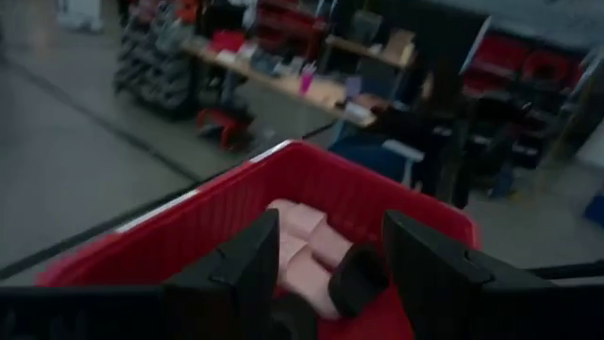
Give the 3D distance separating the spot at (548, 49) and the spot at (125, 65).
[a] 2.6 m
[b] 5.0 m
b
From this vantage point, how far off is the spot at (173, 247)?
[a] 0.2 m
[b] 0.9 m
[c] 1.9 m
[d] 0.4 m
d
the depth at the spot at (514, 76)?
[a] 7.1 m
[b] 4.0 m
b
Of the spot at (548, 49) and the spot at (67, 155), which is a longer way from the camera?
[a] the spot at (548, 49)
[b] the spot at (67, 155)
a
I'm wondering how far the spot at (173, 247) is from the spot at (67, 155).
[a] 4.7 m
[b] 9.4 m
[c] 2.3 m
c
